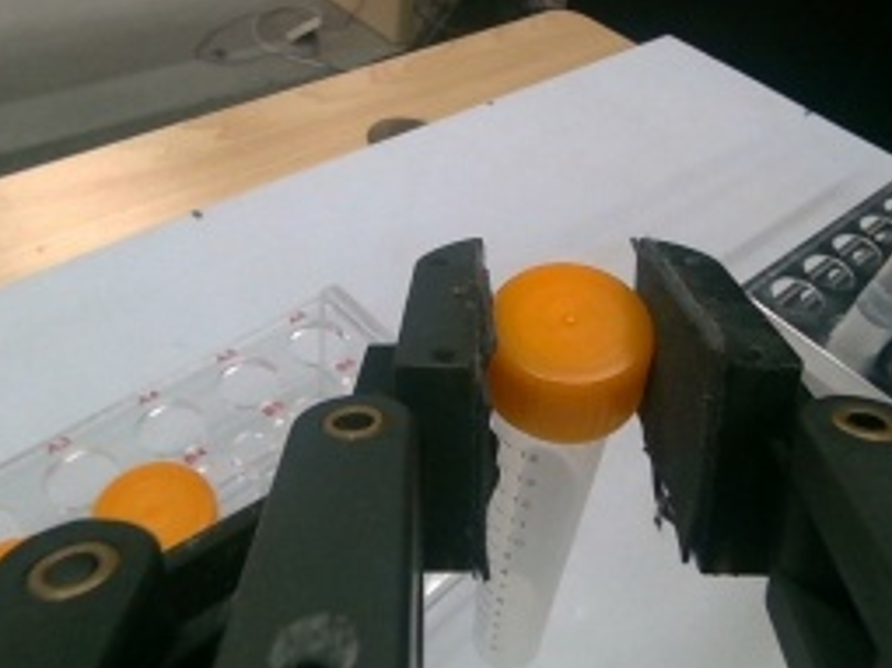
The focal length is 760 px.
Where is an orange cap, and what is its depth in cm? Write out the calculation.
Location: (571, 354)
Opposite edges: (566, 442), (577, 267)
Span in the image = sqrt((577 - 566)^2 + (442 - 267)^2) = 175 px
Real span: about 2.3 cm
Depth = focal length * real span / span in the image = 760 * 2.3 / 175 = 10.0 cm
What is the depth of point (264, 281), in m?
0.34
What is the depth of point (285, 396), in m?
0.21
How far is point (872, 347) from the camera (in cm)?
25.3
